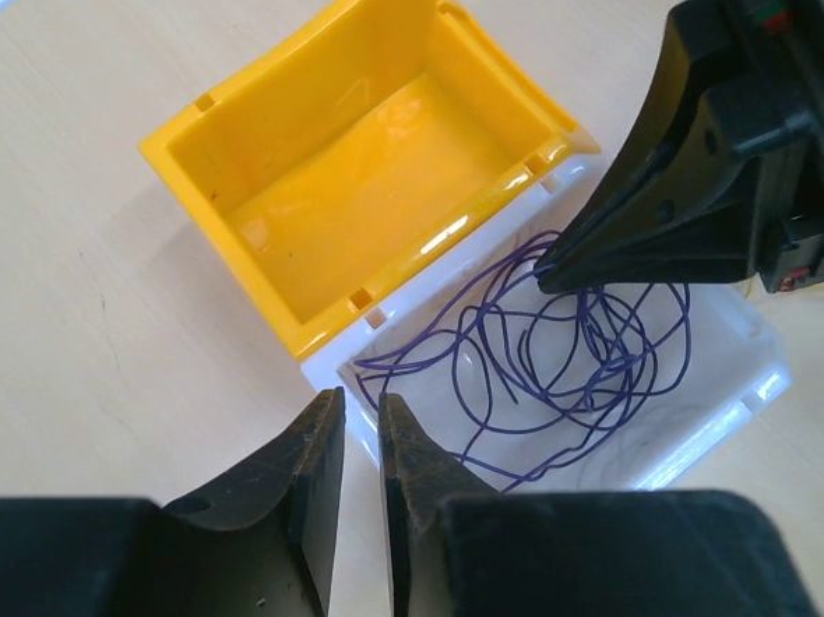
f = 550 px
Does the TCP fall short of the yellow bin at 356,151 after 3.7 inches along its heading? Yes
